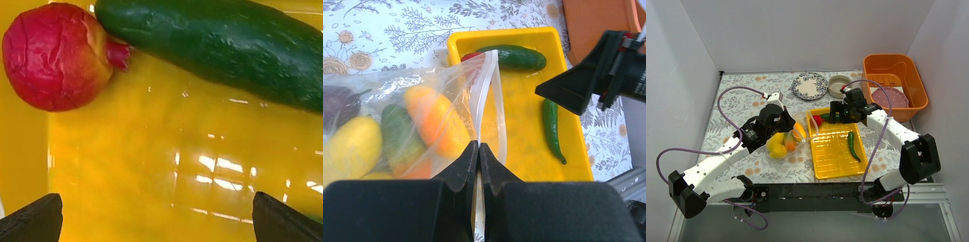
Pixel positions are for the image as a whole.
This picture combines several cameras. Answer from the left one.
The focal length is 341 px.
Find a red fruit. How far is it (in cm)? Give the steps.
Location: (56, 54)
Edge pixels: (13, 22), (100, 91)
Apparent size = sqrt((100 - 13)**2 + (91 - 22)**2) = 111 px
Real size ~ 6.2 cm
Distance from the camera = focal length * real size / apparent size = 341 * 6.2 / 111 = 19.0 cm
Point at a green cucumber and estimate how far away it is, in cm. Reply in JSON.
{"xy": [237, 46], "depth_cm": 17.4}
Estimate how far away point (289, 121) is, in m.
0.21
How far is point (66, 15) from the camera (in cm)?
19.3
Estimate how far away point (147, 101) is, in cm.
24.1
